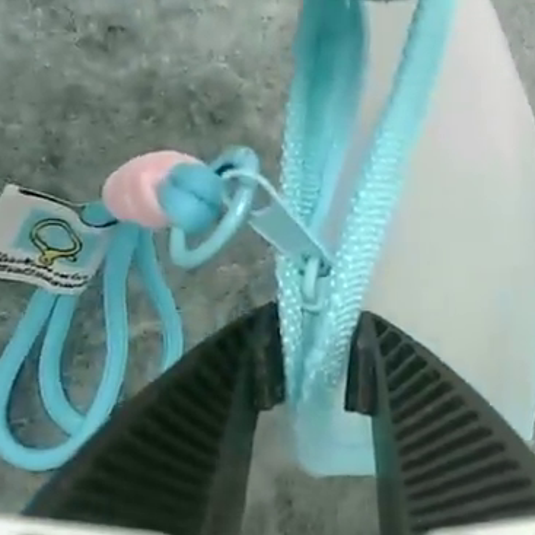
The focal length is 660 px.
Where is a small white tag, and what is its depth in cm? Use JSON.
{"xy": [37, 241], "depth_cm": 19.4}
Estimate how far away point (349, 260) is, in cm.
11.5
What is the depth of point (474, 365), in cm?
25.4
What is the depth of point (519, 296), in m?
0.292
